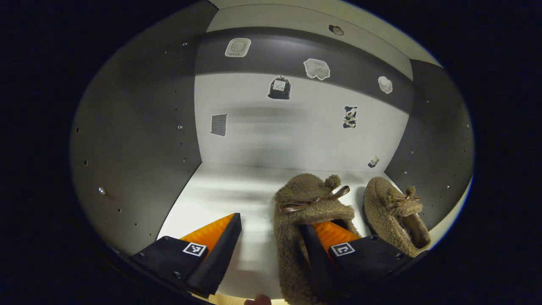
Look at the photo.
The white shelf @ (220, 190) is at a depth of 23 cm.
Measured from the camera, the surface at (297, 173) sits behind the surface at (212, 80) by 11 cm.
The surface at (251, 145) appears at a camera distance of 31 cm.
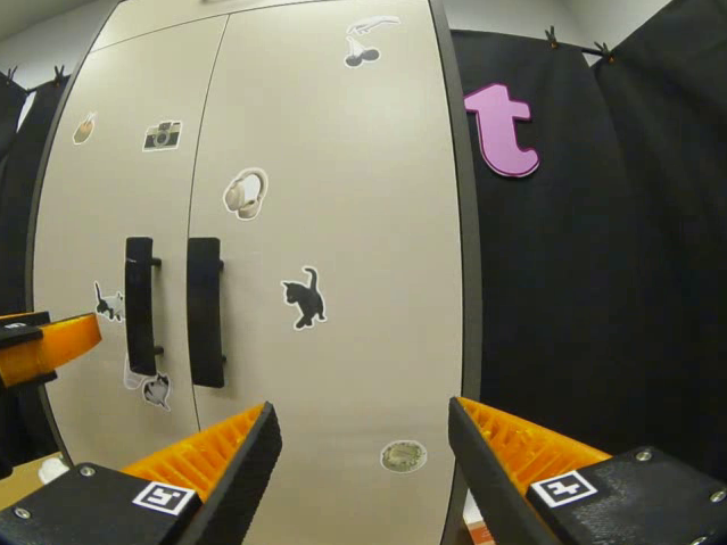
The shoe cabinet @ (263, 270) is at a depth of 30 cm.
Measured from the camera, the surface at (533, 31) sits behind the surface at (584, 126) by 41 cm.
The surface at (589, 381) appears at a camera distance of 68 cm.
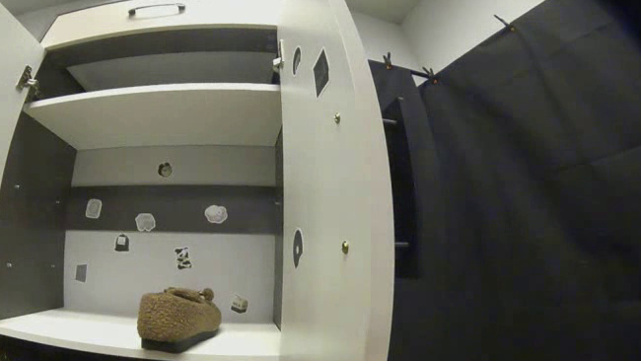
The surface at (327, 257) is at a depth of 22 cm.
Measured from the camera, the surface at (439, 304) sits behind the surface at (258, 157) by 11 cm.
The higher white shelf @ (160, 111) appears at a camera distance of 49 cm.
